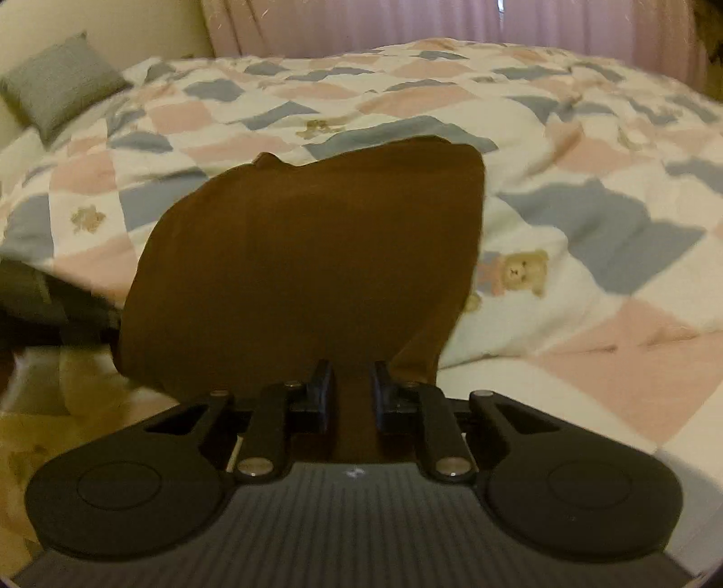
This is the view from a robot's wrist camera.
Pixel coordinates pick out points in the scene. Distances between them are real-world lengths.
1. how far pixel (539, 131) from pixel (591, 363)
0.294 metres
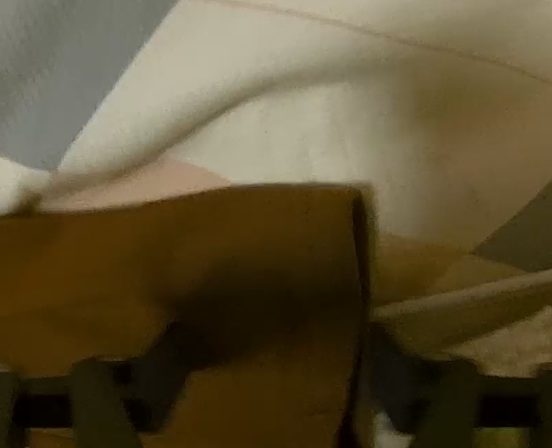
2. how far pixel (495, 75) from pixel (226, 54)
0.073 metres
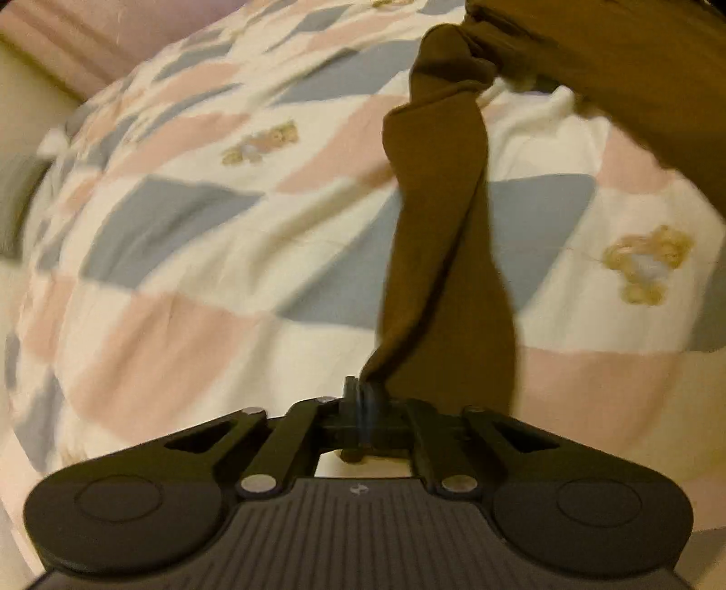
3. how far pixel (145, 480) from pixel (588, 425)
0.208 metres
